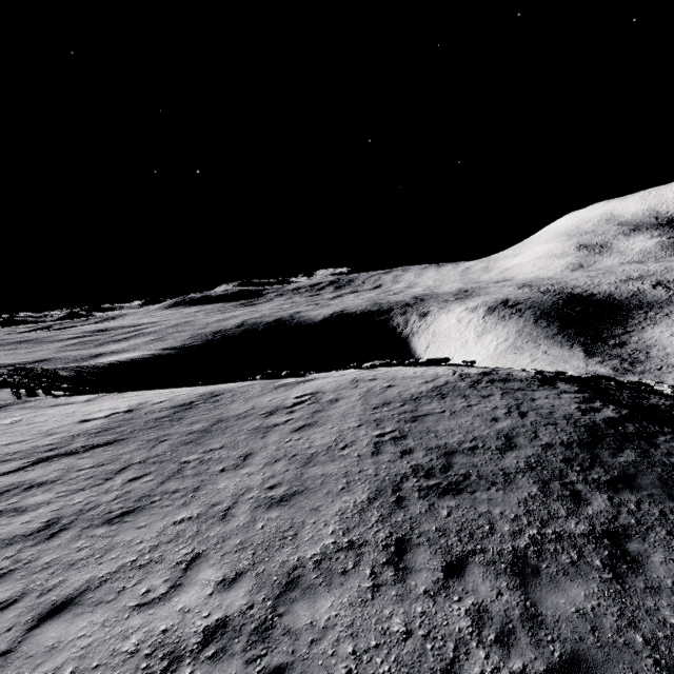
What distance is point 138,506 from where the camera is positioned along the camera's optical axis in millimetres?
8797

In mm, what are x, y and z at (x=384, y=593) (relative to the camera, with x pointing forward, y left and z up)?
(5648, -803, -4298)

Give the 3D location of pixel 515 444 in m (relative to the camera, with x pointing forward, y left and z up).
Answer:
(10.20, -5.40, -3.27)

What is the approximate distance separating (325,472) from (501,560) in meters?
4.64

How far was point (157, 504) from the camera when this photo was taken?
874cm

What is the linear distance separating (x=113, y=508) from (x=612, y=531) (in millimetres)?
11595

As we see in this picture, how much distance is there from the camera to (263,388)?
60.5 ft

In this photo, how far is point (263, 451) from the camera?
11000 millimetres

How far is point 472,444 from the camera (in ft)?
33.8

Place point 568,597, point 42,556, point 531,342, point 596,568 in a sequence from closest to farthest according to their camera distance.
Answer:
point 568,597, point 596,568, point 42,556, point 531,342

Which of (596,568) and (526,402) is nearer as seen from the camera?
(596,568)

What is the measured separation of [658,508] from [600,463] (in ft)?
5.67

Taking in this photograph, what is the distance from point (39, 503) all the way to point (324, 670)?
9.53m

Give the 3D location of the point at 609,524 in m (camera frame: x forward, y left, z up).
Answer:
(6.93, -5.60, -3.87)

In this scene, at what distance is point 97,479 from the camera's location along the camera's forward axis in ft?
34.3

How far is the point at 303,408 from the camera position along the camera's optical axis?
1455cm

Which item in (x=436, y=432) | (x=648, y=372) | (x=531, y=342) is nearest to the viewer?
(x=436, y=432)

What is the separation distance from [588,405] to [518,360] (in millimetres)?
50716

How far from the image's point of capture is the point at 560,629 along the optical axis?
4.96 meters

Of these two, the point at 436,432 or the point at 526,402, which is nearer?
the point at 436,432

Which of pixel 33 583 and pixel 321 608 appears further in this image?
pixel 33 583

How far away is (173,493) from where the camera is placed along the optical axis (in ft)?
30.1

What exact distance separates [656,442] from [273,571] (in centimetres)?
1170
